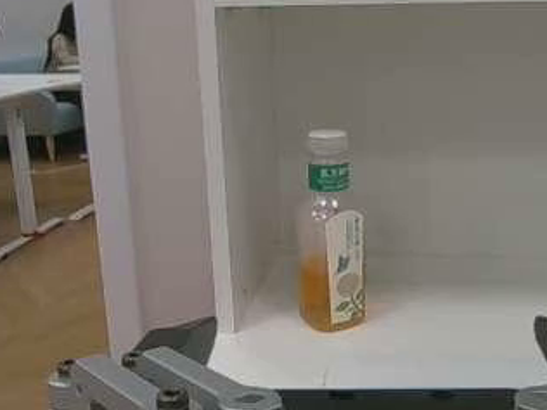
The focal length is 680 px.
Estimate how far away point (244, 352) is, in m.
0.666
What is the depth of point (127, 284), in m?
0.965
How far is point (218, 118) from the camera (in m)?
0.646
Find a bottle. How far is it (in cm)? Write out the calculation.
Pixel: (329, 229)
Edge pixels: (327, 130), (333, 330)
Apparent span = √((333 − 327)² + (330 − 130)²) = 200 px
Real span ≈ 20.5 cm
Depth = focal length × real span / apparent span = 680 × 20.5 / 200 = 69.7 cm
